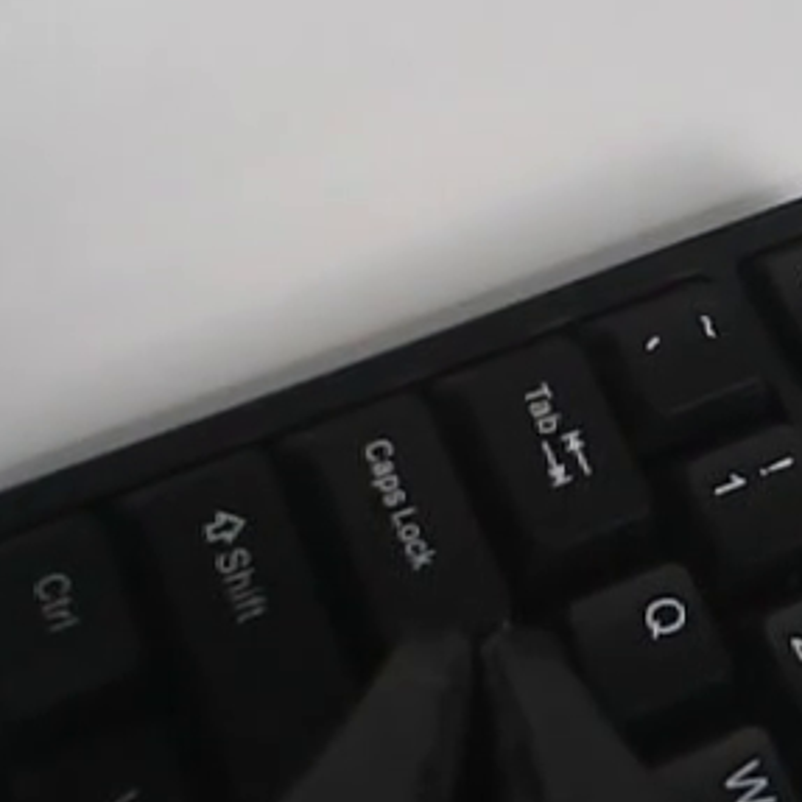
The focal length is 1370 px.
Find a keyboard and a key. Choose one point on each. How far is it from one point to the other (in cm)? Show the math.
Keyboard: at (767, 462), depth ≈ 15.5 cm
Key: at (40, 602), depth ≈ 14.7 cm
Gap in the image plane ≈ 8.0 cm
Depth gap = 15.5 - 14.7 = 0.8 cm
Distance = √(gap in the image plane² + depth gap²) = √(8.0² + 0.8²) = 8.0 cm
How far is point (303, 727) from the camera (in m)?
0.14
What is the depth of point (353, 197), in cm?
18.7
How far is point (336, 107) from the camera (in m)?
0.19
